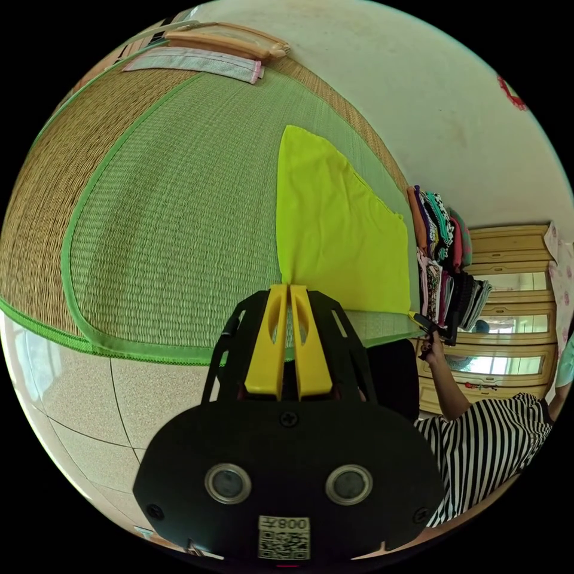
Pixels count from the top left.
is point (158, 281) closer than 39cm to the camera
True or false?
true
What's the as-the-crow-flies distance from point (414, 258) to point (201, 232)? (in cm) Roughly is fine. Number only.
175
What's the distance from my viewpoint to point (201, 232)? (in cm) Roughly is fine. Number only.
31
